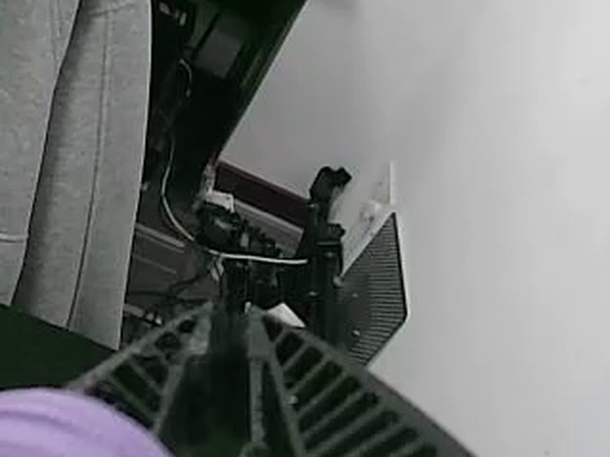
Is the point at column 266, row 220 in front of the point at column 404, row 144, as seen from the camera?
Nope
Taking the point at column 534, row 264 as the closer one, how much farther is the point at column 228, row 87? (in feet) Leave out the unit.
2.7
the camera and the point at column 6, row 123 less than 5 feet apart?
Yep
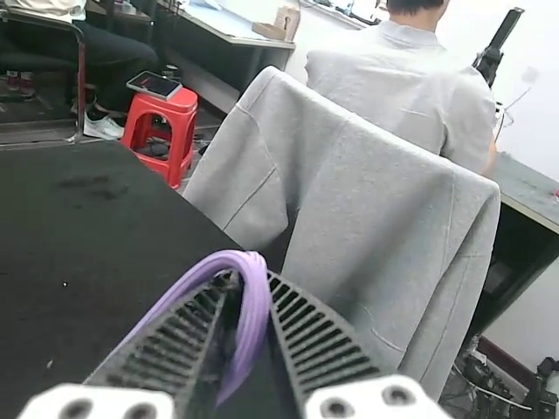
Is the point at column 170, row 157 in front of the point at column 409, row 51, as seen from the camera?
Nope
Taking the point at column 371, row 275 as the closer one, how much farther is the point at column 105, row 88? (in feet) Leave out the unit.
3.4
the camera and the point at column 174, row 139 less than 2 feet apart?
Nope
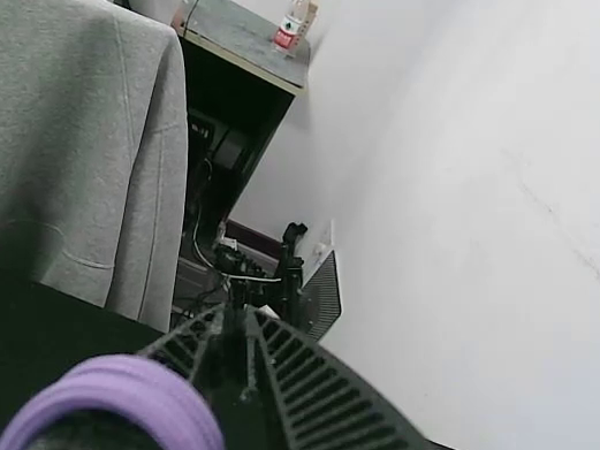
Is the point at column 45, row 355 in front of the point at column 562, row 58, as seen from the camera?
Yep
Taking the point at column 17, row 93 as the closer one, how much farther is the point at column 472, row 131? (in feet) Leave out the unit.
1.6
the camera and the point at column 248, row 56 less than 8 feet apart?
Yep
